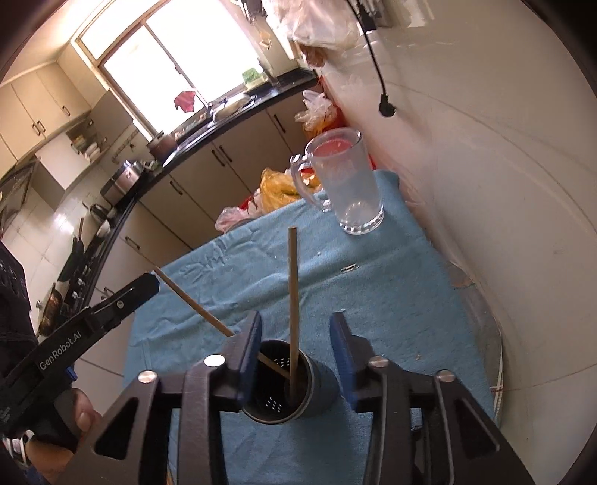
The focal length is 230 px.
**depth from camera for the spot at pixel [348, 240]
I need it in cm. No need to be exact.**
Approximately 36 cm.

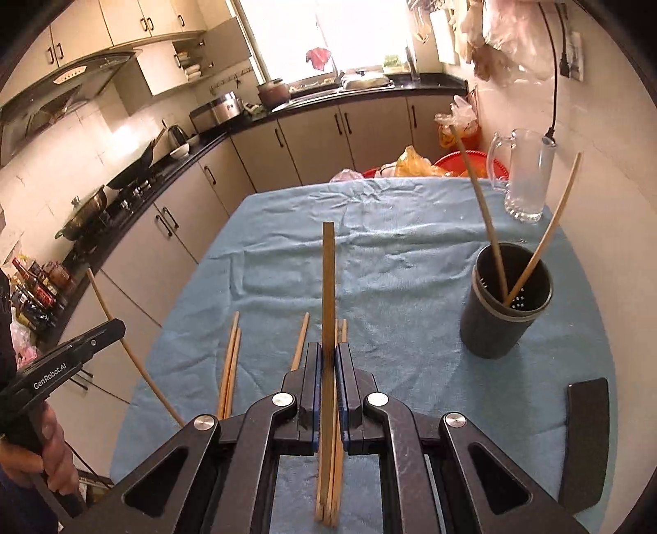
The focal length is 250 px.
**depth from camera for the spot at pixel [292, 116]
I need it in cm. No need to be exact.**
Approximately 121 cm.

